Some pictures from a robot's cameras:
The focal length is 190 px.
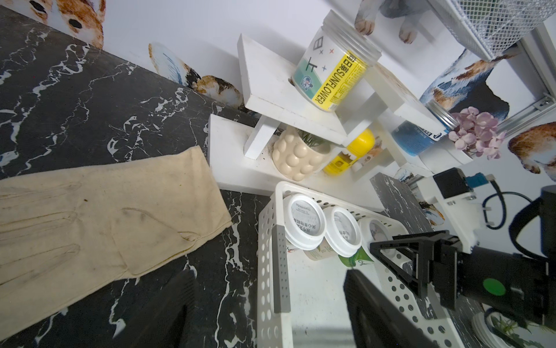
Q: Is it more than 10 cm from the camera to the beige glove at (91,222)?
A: yep
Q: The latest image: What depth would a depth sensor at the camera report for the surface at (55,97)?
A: about 25.5 cm
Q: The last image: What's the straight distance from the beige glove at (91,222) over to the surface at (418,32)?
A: about 61.6 cm
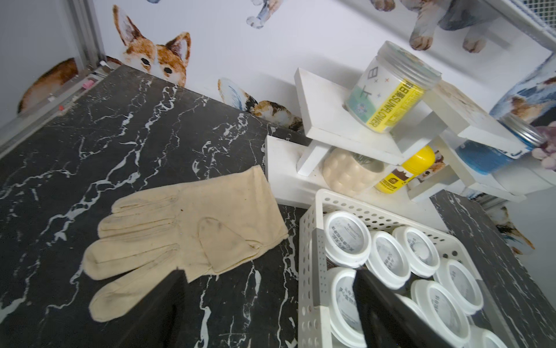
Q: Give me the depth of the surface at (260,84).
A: about 44.9 cm
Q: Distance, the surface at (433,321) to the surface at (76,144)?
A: about 51.2 cm
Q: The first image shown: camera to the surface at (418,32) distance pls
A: about 40.4 cm
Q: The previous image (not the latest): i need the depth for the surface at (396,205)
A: about 60.4 cm
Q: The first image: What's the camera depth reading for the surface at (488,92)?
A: about 52.7 cm
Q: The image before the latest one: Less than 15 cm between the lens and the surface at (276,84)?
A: nope
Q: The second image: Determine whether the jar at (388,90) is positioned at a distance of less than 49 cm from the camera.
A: yep
